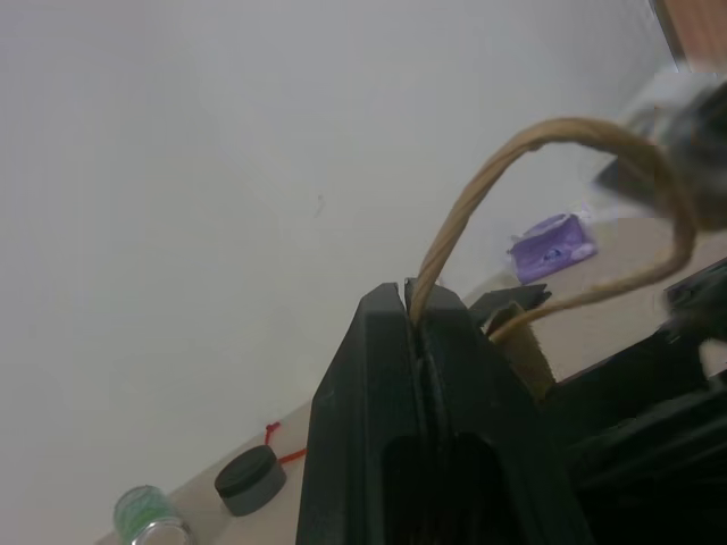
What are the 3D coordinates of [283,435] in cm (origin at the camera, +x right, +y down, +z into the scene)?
(-10.5, 21.0, 58.4)

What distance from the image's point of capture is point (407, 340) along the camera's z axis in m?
0.071

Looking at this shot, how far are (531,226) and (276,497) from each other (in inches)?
25.13

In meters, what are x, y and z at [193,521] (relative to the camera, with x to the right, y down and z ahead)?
(-0.185, 0.270, 0.482)

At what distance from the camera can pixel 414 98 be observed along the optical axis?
2.570 feet

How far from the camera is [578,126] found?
0.205 ft

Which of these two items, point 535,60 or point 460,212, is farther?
point 535,60

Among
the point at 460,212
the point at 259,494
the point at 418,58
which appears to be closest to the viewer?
the point at 460,212

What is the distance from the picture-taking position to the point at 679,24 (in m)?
1.091

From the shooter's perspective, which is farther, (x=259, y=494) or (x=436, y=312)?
(x=259, y=494)

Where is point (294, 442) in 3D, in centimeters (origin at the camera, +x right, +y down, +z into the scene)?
(-8.4, 20.5, 54.6)

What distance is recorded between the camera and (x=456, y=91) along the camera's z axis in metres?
0.805

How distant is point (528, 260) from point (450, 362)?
2.211ft

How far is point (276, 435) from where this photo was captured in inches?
23.36

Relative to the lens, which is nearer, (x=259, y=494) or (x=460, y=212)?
(x=460, y=212)

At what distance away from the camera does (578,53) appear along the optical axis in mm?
901

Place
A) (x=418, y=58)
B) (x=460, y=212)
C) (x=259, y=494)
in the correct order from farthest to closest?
(x=418, y=58) > (x=259, y=494) > (x=460, y=212)

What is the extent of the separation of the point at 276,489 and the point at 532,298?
0.383 m

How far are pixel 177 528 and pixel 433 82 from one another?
758mm

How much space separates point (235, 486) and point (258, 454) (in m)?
0.043

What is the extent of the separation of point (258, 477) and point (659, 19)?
1.253 m

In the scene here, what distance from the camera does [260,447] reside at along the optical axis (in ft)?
1.625

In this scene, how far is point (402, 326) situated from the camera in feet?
0.241
